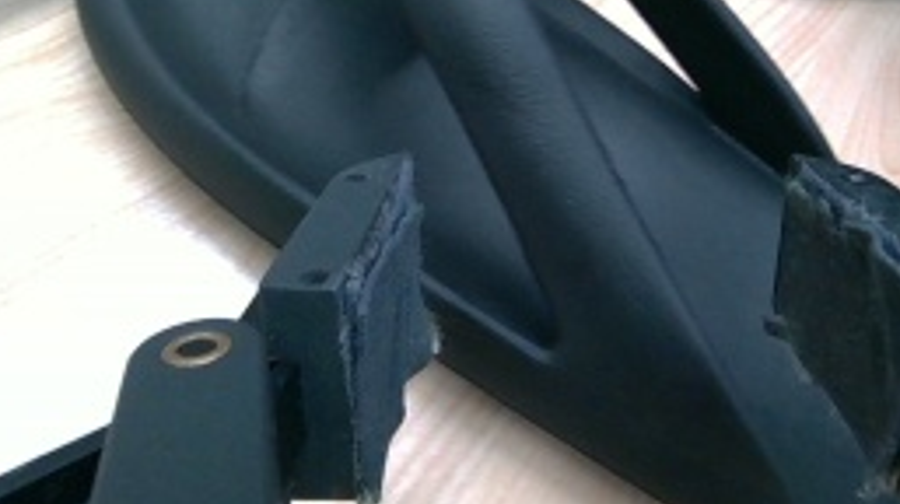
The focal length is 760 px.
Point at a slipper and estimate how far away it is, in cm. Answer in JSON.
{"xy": [320, 26], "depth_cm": 19.5}
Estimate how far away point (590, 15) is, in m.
0.216
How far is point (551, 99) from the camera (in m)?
0.154
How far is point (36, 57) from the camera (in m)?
0.183
